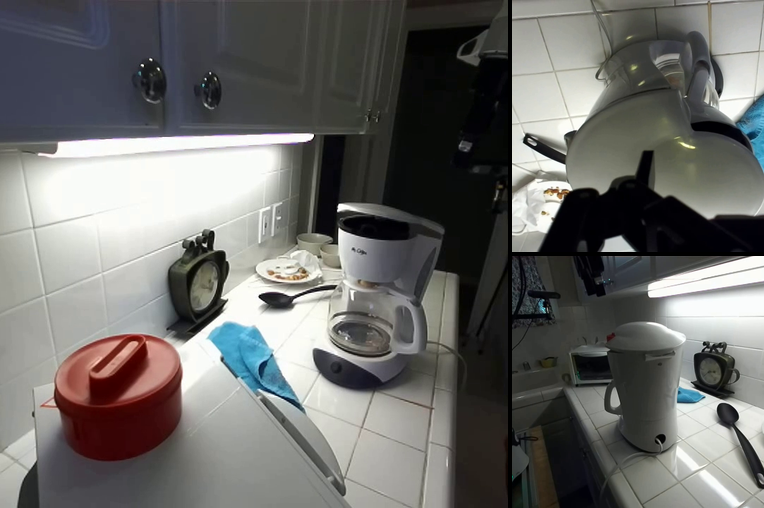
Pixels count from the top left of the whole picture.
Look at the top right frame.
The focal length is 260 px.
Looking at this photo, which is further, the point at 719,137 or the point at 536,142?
the point at 536,142

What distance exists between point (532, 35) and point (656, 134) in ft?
1.303

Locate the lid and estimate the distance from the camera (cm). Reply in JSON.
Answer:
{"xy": [674, 158], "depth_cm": 26.7}

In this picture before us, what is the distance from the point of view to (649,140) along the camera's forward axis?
269mm

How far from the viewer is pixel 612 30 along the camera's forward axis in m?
0.526

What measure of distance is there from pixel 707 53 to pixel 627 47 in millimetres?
199

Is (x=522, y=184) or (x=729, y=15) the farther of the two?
(x=522, y=184)

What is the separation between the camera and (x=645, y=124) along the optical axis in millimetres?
266

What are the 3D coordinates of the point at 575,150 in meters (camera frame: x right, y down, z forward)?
(-0.068, 0.028, 0.300)

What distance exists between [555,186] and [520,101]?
0.235 metres

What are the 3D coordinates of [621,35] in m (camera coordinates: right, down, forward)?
(-0.032, -0.183, 0.531)

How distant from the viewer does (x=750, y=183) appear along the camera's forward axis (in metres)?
0.274

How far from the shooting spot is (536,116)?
628mm

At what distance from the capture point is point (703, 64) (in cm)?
37.4

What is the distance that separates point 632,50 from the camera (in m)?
0.502

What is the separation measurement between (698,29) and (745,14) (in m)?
0.100

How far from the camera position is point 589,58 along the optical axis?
1.824 feet

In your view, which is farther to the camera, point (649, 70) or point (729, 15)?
point (729, 15)
